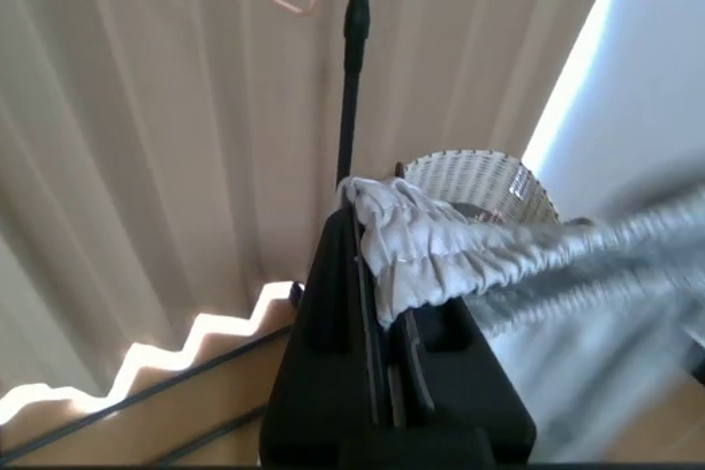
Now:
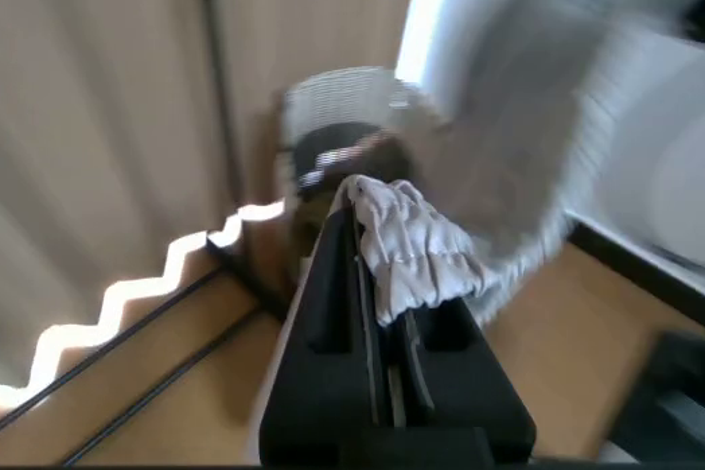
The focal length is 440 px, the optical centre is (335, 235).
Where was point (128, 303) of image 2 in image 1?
[208, 337]
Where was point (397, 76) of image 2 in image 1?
[523, 164]
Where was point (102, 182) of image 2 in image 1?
[217, 220]
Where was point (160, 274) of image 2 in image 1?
[248, 315]
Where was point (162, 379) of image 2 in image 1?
[223, 421]
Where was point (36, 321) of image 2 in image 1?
[127, 334]
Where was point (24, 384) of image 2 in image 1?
[103, 394]
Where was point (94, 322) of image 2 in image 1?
[179, 347]
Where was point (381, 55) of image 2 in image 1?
[502, 141]
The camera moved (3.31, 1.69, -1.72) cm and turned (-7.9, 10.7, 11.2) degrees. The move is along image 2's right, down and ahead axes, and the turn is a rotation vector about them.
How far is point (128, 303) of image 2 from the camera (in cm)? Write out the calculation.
In image 1: (208, 337)
Lens distortion: small
Corrected for the turn = (208, 337) rotated by (7.9, -10.7, -11.2) degrees = (136, 311)
Parallax in x = 136 − 128 = 8 px, too small to triangulate
Depth by eye ≈ 106.7 cm
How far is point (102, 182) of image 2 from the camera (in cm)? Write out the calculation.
In image 1: (217, 220)
Lens distortion: small
Corrected for the turn = (217, 220) rotated by (7.9, -10.7, -11.2) degrees = (115, 189)
Parallax in x = 115 − 102 = 13 px
Pixels from centre = 115 − 335 = -220 px
Depth = (focal length × move right − pixels from centre × move ahead) / parallax = (440 × 3.31 − (-220) × (-1.72)) / 13 = (1456.4 − 378.4) / 13 = 1078 / 13 = 82.9 cm
